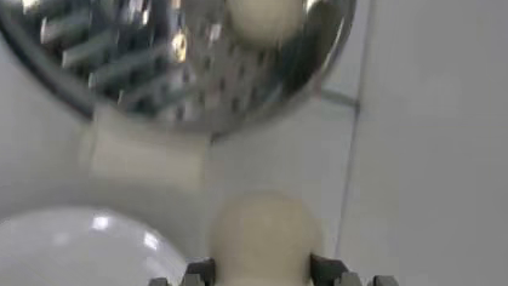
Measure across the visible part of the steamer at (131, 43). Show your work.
True size ≈ 26.7 cm
Opposite edges: (7, 43), (344, 43)
Size in the image = 344 - 7 = 337 px
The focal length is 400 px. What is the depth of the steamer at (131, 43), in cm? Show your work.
Distance = focal length × true size / size in the image = 400 × 26.7 / 337 = 31.7 cm
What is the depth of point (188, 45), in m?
0.350
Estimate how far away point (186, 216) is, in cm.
50.4
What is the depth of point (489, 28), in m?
0.663
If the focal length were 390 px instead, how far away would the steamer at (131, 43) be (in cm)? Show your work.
Distance = focal length × true size / size in the image = 390 × 26.7 / 337 = 30.9 cm
